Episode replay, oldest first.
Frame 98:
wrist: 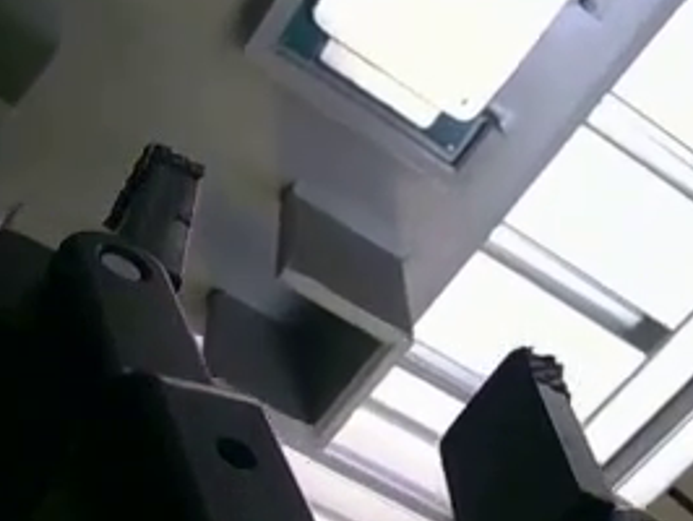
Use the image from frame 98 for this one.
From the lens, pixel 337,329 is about 245 mm away.
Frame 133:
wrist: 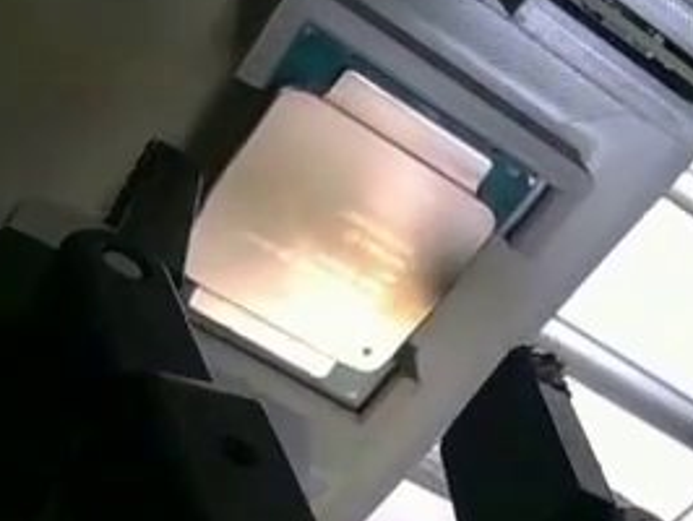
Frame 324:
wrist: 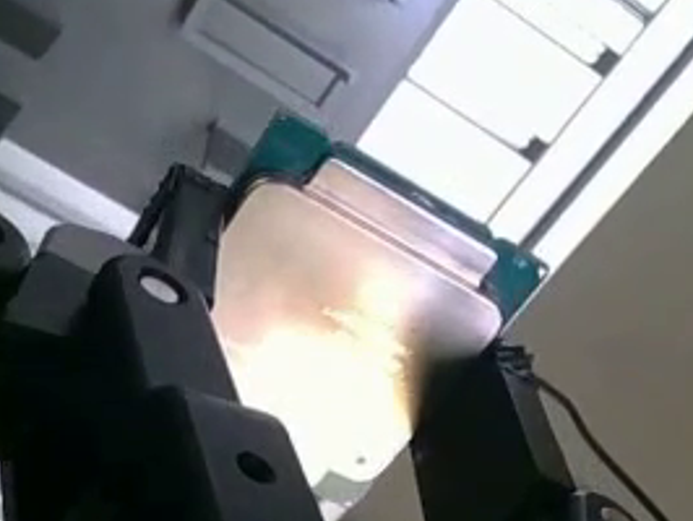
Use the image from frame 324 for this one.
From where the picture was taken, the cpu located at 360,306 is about 143 mm away.
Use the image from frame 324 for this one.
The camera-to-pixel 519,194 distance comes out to 398 mm.
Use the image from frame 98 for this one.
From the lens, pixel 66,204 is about 244 mm away.
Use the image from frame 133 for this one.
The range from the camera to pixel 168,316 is 108 mm.
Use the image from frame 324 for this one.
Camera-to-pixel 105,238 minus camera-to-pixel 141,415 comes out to 33 mm.
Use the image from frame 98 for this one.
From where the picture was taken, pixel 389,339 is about 219 mm away.
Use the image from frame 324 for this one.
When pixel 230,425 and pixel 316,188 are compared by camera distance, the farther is pixel 316,188.
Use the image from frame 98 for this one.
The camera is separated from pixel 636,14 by 227 mm.
